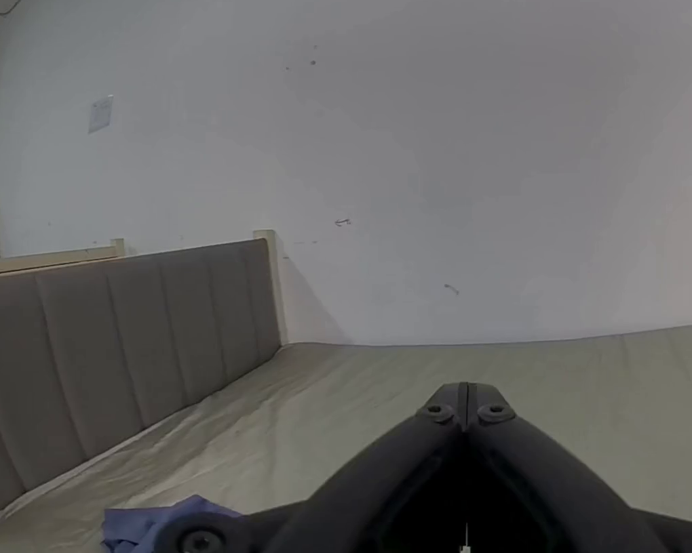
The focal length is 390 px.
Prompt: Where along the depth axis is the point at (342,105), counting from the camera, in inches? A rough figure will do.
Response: Roughly 46 in.

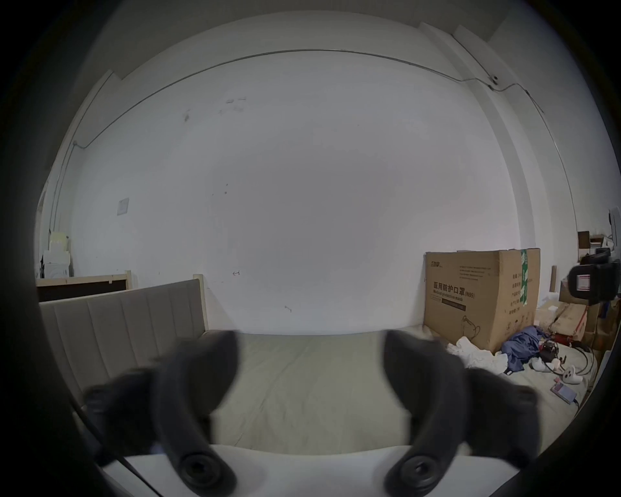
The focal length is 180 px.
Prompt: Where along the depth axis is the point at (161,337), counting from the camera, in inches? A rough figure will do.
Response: Roughly 25 in.

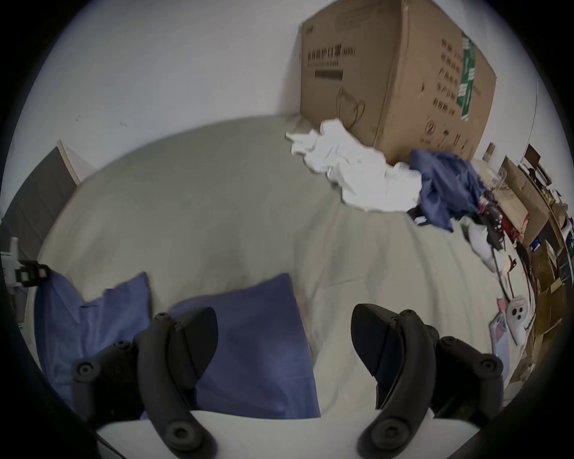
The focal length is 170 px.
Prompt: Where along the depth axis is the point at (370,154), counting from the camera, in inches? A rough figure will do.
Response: Roughly 11 in.

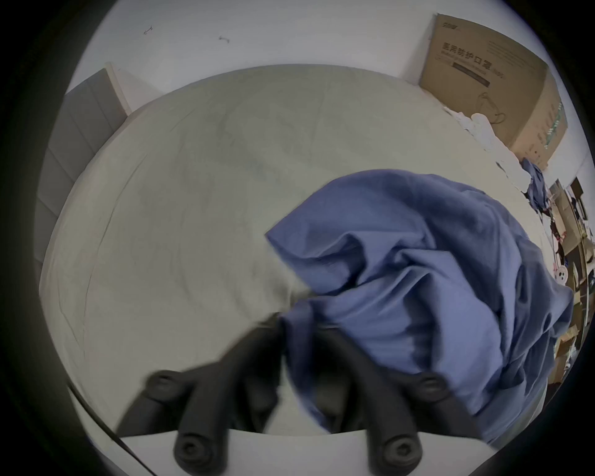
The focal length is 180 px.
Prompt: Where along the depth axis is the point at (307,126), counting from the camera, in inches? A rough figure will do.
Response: Roughly 8 in.

